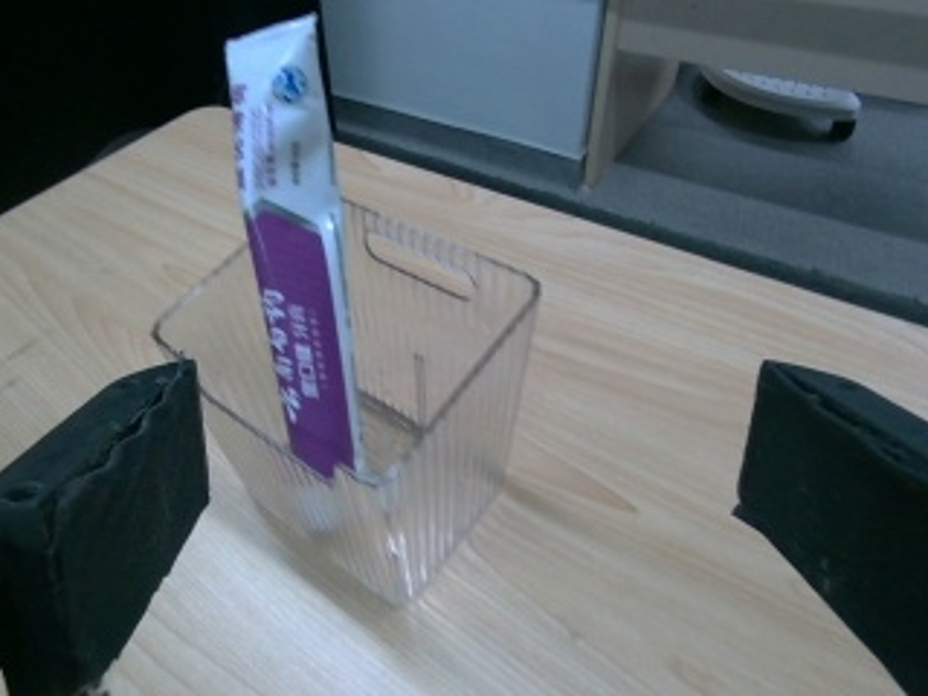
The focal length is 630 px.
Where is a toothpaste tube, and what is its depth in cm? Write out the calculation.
Location: (282, 123)
Opposite edges: (254, 255), (341, 243)
Size in pixels = sqrt((341 - 254)^2 + (255 - 243)^2) = 88 px
Actual size: about 3.3 cm
Depth = focal length * actual size / size in pixels = 630 * 3.3 / 88 = 23.6 cm
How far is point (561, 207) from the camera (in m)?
1.43
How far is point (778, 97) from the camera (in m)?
1.49
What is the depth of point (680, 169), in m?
1.48
